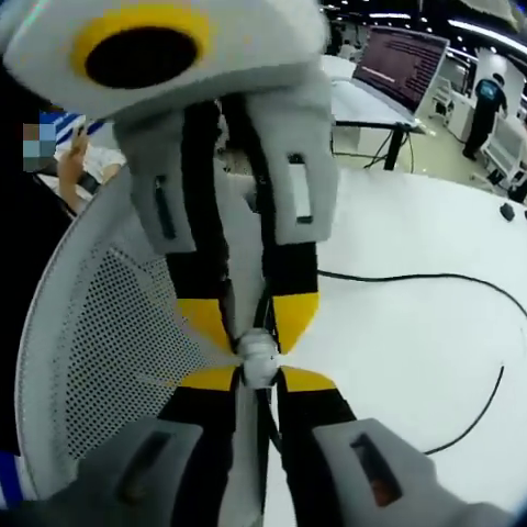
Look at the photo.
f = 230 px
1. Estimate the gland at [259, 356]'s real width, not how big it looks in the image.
about 1.8 cm
